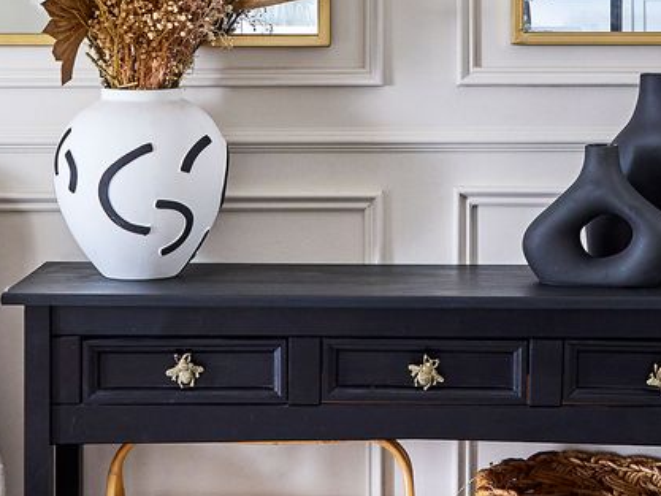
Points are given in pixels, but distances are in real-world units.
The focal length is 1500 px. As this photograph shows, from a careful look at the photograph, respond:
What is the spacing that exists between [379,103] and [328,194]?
0.56 feet

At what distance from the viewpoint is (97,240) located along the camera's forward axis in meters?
2.22

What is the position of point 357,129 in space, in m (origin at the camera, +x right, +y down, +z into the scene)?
(0.05, -0.19, 2.46)

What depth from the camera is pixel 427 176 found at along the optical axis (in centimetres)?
245

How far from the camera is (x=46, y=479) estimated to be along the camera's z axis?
2.18 m

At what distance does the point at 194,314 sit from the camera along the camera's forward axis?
6.98 ft

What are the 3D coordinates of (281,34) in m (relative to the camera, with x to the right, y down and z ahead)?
(-0.08, -0.35, 2.45)

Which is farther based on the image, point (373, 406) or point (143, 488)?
point (143, 488)

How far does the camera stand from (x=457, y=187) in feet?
8.02

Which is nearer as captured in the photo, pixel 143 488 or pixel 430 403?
pixel 430 403

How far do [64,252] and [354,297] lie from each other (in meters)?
0.64

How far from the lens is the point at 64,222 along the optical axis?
2.53m

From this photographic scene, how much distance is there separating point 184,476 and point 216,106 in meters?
0.61

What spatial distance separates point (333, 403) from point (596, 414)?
371 mm

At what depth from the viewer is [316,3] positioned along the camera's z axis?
2.45m

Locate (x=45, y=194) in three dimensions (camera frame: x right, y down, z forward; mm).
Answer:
(-465, -88, 2505)

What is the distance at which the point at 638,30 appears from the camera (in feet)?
7.86

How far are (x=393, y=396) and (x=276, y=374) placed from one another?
169mm

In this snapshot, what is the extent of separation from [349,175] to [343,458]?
0.47 m

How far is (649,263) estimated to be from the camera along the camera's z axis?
2109 mm
